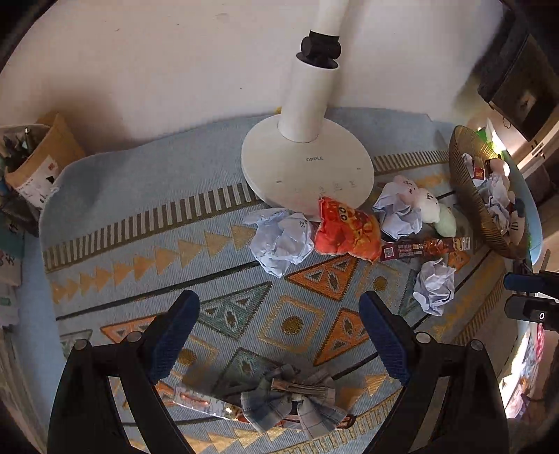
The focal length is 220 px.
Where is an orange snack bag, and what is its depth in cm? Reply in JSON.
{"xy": [346, 231], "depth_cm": 17.5}
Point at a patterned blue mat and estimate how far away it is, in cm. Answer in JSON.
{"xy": [140, 224], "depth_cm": 19.0}
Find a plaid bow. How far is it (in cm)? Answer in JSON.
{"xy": [291, 398], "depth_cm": 13.5}
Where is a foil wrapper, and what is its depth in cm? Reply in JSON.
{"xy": [199, 402], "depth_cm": 12.3}
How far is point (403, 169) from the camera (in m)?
0.263
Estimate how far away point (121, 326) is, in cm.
15.0
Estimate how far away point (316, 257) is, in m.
0.200
